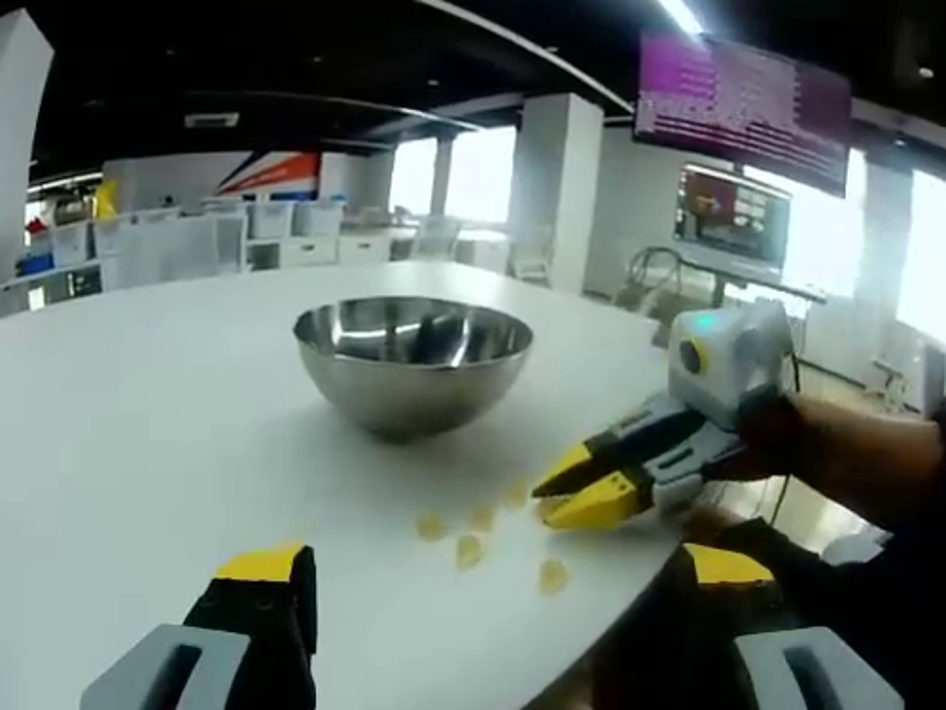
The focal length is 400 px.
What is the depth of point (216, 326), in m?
0.524
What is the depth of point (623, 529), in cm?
23.8
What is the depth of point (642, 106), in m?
0.817
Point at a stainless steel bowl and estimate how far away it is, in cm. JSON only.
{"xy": [396, 337], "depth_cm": 36.6}
